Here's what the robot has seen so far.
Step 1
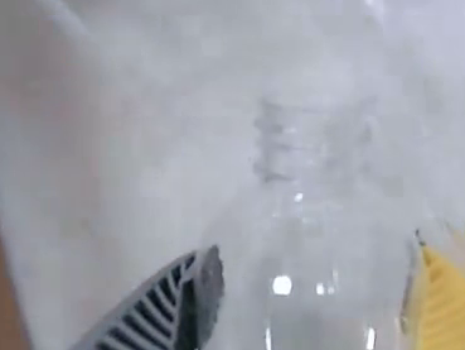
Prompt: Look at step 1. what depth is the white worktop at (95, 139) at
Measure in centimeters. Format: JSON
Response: {"answer_cm": 14.6}

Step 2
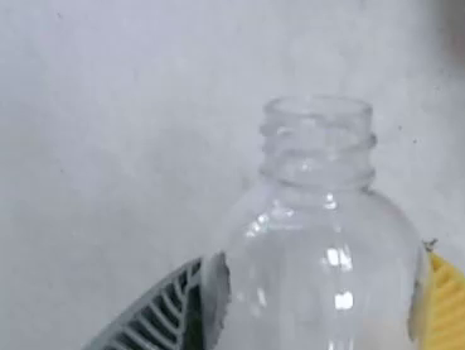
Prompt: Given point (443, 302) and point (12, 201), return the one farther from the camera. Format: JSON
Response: {"answer": "point (12, 201)"}

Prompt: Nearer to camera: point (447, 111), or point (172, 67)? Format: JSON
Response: {"answer": "point (447, 111)"}

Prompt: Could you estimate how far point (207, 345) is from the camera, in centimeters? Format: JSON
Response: {"answer_cm": 11.2}

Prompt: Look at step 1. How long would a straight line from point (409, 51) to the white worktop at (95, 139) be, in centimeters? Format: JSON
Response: {"answer_cm": 7.9}

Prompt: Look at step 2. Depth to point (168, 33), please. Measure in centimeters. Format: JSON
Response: {"answer_cm": 21.2}

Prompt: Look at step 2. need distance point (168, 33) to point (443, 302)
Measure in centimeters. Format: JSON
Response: {"answer_cm": 14.3}

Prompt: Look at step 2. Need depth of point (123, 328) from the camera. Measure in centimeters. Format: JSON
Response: {"answer_cm": 10.5}

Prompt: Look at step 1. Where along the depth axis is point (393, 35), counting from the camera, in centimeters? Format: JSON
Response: {"answer_cm": 12.3}

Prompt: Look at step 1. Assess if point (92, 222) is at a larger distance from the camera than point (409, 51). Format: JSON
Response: {"answer": true}

